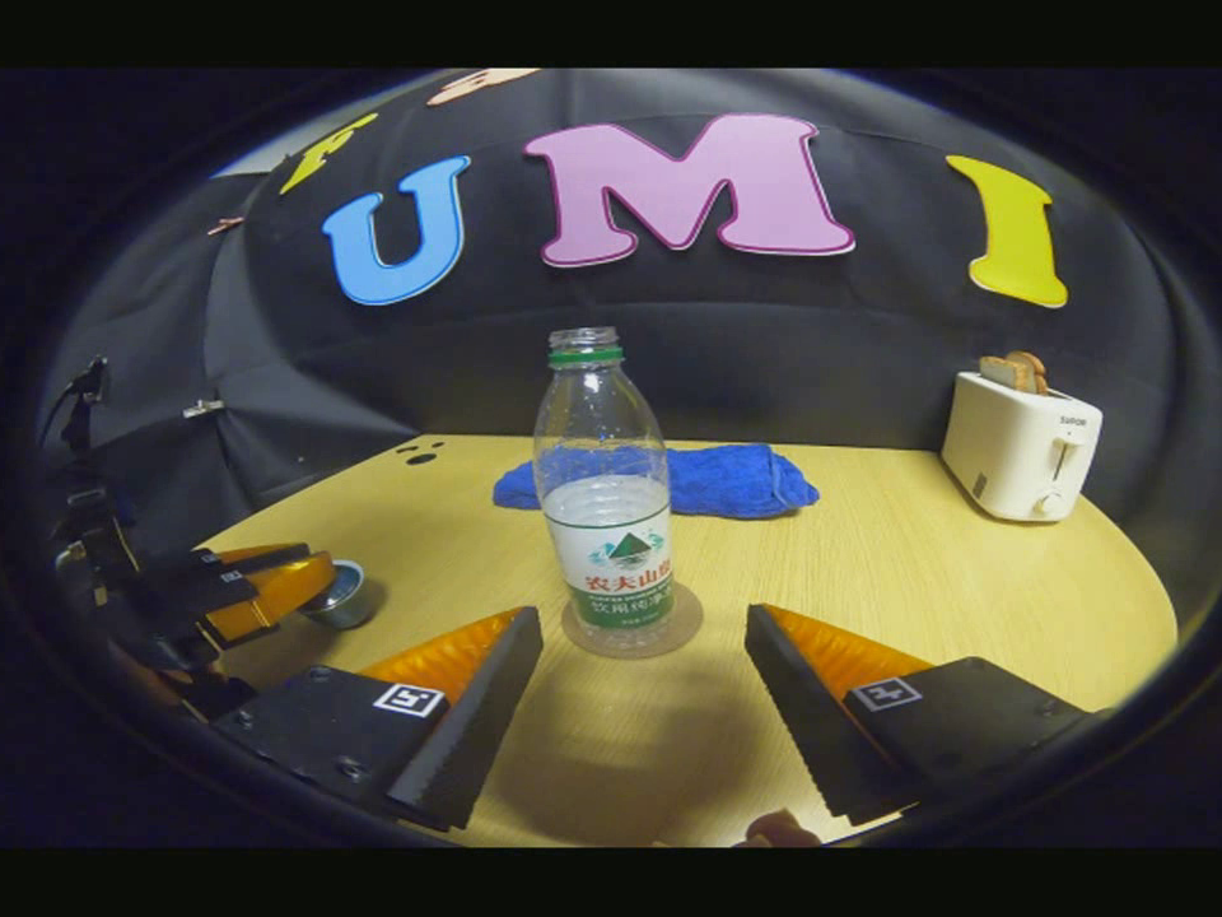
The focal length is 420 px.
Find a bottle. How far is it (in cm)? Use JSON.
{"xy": [600, 443], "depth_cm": 18.8}
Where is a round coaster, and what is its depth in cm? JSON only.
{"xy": [662, 641], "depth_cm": 27.2}
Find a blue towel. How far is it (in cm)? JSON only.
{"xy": [735, 482], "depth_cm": 46.7}
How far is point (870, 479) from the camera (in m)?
0.472
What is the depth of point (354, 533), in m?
0.470
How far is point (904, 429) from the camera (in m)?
0.528
